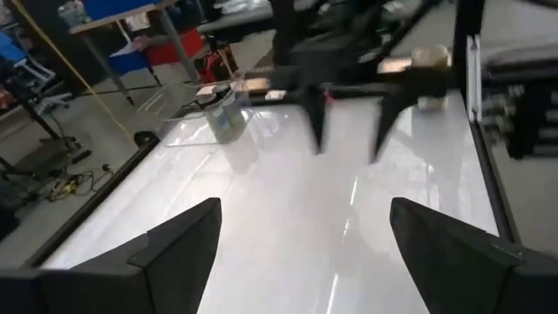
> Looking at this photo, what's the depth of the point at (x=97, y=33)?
316.4 centimetres.
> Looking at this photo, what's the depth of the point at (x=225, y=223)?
47.0 centimetres.
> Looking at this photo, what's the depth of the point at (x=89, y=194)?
228.3 centimetres.
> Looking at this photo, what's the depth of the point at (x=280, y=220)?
44.4 centimetres.
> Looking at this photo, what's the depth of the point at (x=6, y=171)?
275.1 centimetres.
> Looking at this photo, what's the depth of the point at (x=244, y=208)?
48.7 centimetres.
